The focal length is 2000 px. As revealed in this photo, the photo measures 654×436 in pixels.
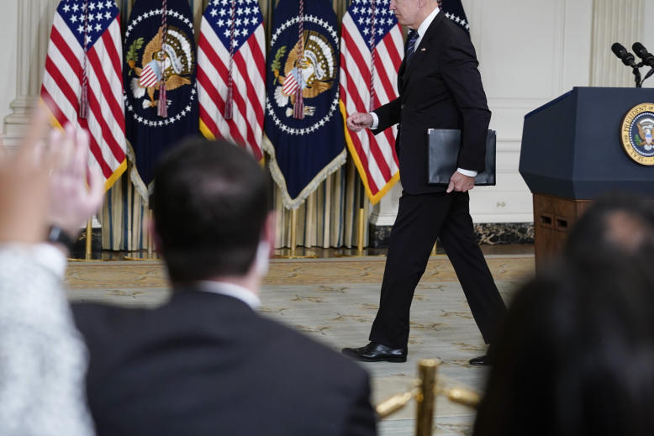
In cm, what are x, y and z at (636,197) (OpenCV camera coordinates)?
(41, -3, 265)

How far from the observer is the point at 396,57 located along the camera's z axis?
15383 mm

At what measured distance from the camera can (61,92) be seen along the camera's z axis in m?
14.0

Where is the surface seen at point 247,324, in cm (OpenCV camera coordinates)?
(-9, 12, 232)

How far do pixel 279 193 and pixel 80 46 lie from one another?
2480mm

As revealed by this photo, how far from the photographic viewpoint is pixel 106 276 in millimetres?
12747

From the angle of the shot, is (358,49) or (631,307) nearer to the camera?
(631,307)

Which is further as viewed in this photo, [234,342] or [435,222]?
[435,222]

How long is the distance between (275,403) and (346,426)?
0.49ft

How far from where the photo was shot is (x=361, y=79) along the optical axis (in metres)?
15.3

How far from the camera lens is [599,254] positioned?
1.45m

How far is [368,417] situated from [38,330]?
0.98 m

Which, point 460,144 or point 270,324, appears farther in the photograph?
point 460,144

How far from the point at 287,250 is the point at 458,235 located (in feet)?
23.6

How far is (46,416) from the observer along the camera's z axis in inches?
59.4

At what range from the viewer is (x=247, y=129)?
48.9ft

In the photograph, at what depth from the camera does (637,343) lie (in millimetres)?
1305

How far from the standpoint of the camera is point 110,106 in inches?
558

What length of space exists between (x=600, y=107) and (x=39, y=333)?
6.61m

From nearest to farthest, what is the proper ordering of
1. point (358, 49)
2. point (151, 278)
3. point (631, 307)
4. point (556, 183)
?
point (631, 307)
point (556, 183)
point (151, 278)
point (358, 49)

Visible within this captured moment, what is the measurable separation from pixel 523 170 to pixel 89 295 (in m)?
3.48

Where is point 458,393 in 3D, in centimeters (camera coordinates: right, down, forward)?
(26, 34, 391)

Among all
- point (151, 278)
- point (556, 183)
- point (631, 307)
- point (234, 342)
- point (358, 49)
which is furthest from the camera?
point (358, 49)
